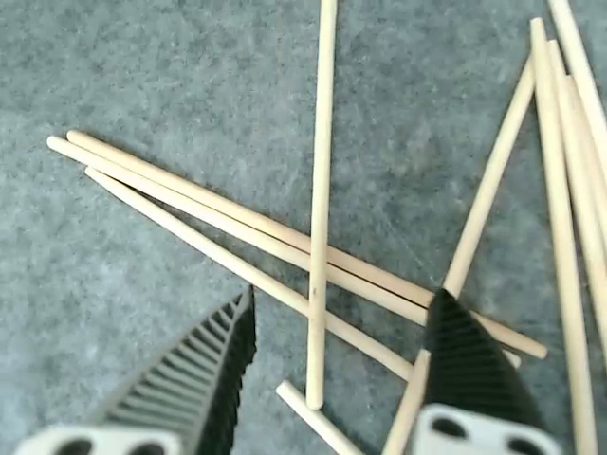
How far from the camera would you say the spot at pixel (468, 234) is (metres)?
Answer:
0.142 m
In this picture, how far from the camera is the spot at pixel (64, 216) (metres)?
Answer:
0.173 m
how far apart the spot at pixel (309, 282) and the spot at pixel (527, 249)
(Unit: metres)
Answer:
0.073 m
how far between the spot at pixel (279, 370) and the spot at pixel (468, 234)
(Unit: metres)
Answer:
0.081 m
